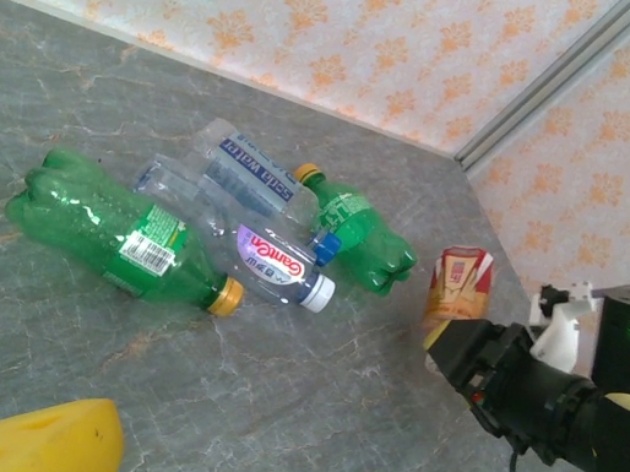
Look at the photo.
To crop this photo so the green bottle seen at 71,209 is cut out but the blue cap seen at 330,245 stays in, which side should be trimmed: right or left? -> left
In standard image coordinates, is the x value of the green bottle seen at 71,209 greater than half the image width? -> no
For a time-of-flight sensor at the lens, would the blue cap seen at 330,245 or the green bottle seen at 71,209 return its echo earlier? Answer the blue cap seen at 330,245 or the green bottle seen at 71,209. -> the green bottle
